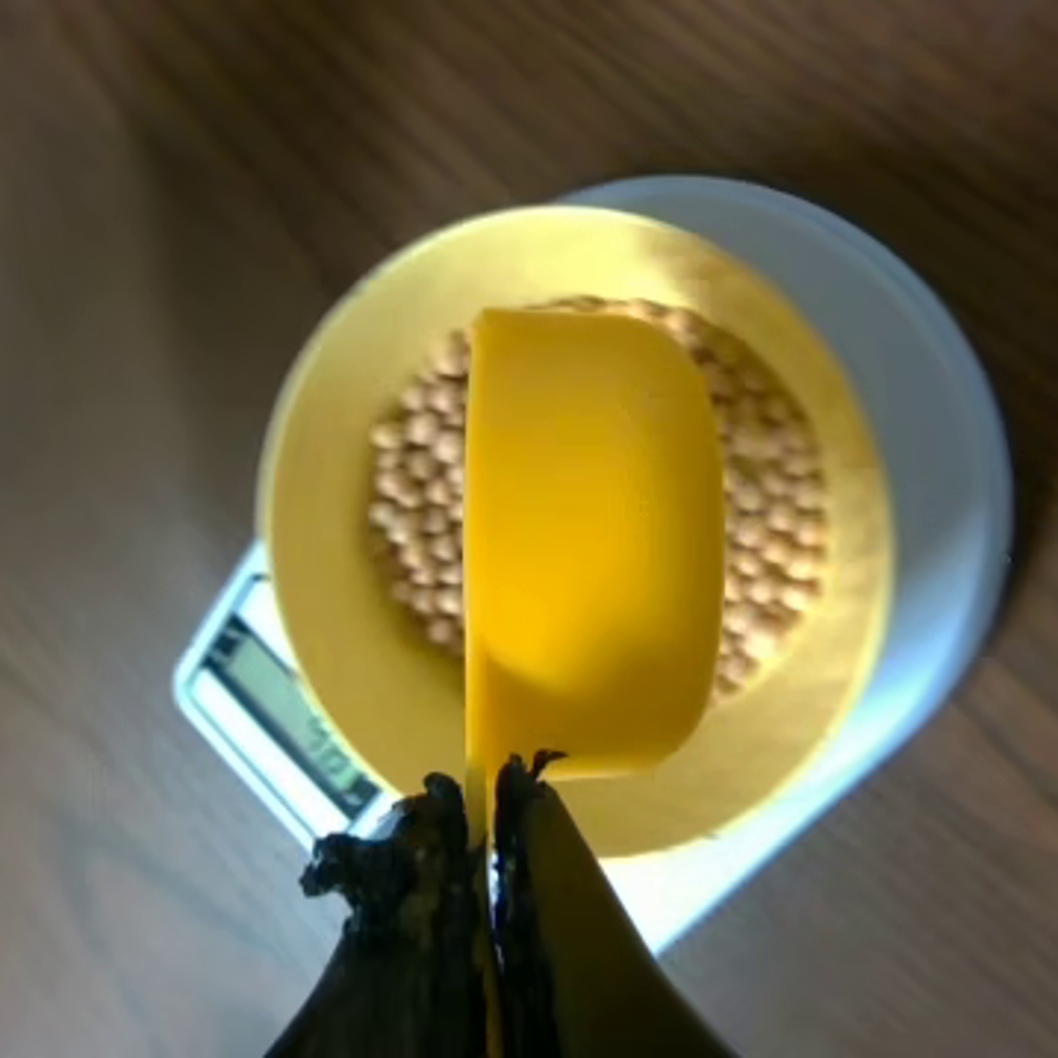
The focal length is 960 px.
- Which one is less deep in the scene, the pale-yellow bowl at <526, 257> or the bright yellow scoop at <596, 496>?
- Looking at the pale-yellow bowl at <526, 257> and the bright yellow scoop at <596, 496>, the camera sits closer to the bright yellow scoop.
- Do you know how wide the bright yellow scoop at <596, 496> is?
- Edge to edge, the bright yellow scoop at <596, 496> spans 3.2 cm.
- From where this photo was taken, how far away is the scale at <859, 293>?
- The z-distance from the camera to the scale at <859, 293> is 18.4 cm.
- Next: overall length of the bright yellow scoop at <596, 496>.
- The estimate for the length of the bright yellow scoop at <596, 496> is 5.9 cm.
